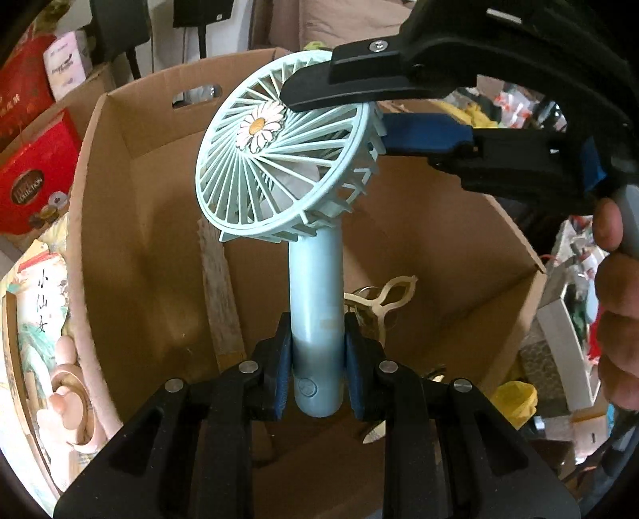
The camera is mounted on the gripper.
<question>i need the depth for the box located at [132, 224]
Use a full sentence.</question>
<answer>From the viewpoint of this photo, the box located at [132, 224] is 18 centimetres away.</answer>
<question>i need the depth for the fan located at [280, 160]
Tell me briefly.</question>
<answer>The depth of the fan located at [280, 160] is 8 centimetres.</answer>
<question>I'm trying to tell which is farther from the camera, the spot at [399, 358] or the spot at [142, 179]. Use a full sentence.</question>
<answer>Comparing how far the spot at [399, 358] and the spot at [142, 179] are from the camera, the farther is the spot at [142, 179].</answer>
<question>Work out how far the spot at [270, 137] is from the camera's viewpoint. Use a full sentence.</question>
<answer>Measured from the camera, the spot at [270, 137] is 8 centimetres away.</answer>
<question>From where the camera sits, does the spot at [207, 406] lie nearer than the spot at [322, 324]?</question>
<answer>Yes.</answer>
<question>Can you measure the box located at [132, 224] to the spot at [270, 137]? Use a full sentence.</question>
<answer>The distance from the box located at [132, 224] to the spot at [270, 137] is 18 centimetres.</answer>
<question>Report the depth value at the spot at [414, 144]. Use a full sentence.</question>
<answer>The spot at [414, 144] has a depth from the camera of 8 centimetres.</answer>
